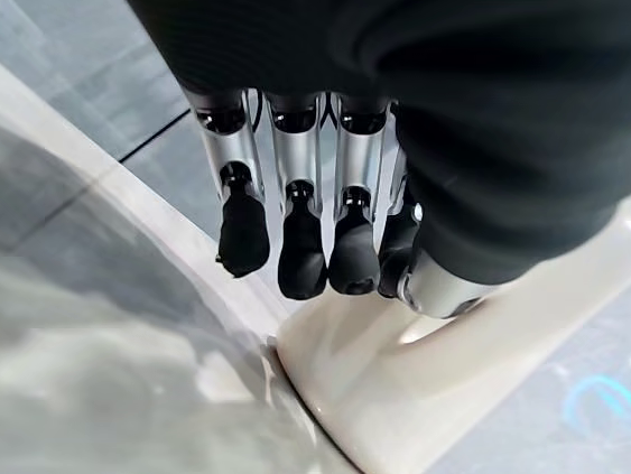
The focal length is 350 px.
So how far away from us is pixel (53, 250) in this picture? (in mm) 83 millimeters
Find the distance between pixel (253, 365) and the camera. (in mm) 139 millimeters
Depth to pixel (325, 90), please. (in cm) 7.4 centimeters
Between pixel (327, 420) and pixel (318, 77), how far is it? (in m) 0.126 meters
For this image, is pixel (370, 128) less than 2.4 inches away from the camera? no
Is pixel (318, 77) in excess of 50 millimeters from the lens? yes
